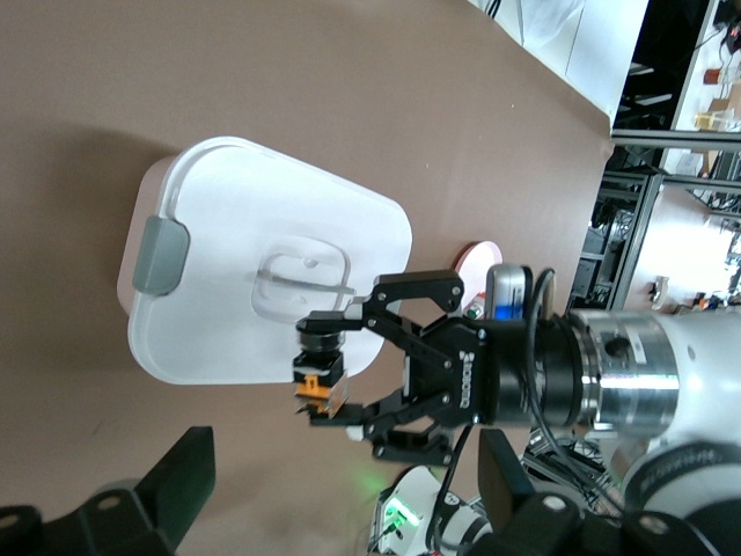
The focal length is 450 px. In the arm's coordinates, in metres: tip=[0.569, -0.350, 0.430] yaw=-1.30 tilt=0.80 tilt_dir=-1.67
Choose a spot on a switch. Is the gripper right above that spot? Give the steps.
Switch: pixel (321, 368)
Where the gripper would land: (71, 245)
Error right in the image: about 0.082 m
Error up in the image: about -0.052 m
Image right, in the arm's axes = (cos(yaw), sin(yaw)) = (cos(-1.30), sin(-1.30)) = (0.267, -0.964)
Image up, in the arm's axes = (-sin(yaw), cos(yaw)) = (0.964, 0.267)
Move = error right * image right + error up * image up = 0.082 * (0.267, -0.964) + (-0.052) * (0.964, 0.267) = (-0.028, -0.093) m
Target = tip + move = (0.569, -0.350) + (-0.028, -0.093) = (0.541, -0.443) m
Distance to move = sqrt((-0.028)^2 + (-0.093)^2) = 0.097 m
Lined up (within 0.02 m)? 0.097 >= 0.02, so no
